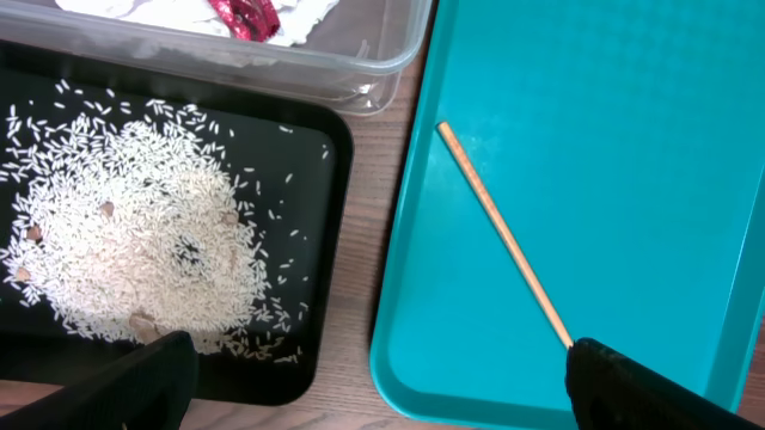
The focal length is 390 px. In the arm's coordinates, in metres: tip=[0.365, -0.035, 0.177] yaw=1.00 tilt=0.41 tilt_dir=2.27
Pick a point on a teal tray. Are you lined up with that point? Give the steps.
Teal tray: at (595, 94)
Spot straight below the gripper: (348, 245)
Offset right in the image ≈ 0.184 m
Offset up in the image ≈ 0.113 m
Image right, in the arm's axes = (cos(yaw), sin(yaw)) = (cos(1.00), sin(1.00)) = (0.540, 0.841)
Image up, in the arm's axes = (-sin(yaw), cos(yaw)) = (-0.841, 0.540)
Move = offset right · image right + offset up · image up = 0.184 · (0.540, 0.841) + 0.113 · (-0.841, 0.540) = (0.004, 0.216) m
New position = tip + move = (0.365, -0.035) + (0.004, 0.216) = (0.369, 0.181) m
Length of the move = √(0.004² + 0.216²) = 0.216 m
Lined up (within 0.02 m)? 0.216 ≥ 0.02, so no
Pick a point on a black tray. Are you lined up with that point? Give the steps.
Black tray: at (49, 357)
Spot straight below the gripper: (348, 245)
Offset right in the image ≈ -0.193 m
Offset up in the image ≈ -0.072 m
Image right, in the arm's axes = (cos(yaw), sin(yaw)) = (cos(1.00), sin(1.00)) = (0.540, 0.841)
Image up, in the arm's axes = (-sin(yaw), cos(yaw)) = (-0.841, 0.540)
Move = offset right · image right + offset up · image up = -0.193 · (0.540, 0.841) + (-0.072) · (-0.841, 0.540) = (-0.044, -0.201) m
New position = tip + move = (0.365, -0.035) + (-0.044, -0.201) = (0.321, -0.236) m
Length of the move = √((-0.044)² + (-0.201)²) = 0.206 m
Lined up (within 0.02 m)? 0.206 ≥ 0.02, so no
